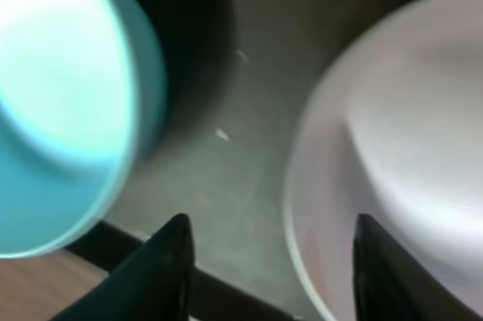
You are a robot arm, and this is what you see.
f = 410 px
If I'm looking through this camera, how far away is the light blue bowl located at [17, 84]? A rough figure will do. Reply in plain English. About 184 mm from the camera.
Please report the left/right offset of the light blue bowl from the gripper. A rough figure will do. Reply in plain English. Probably 114 mm left.
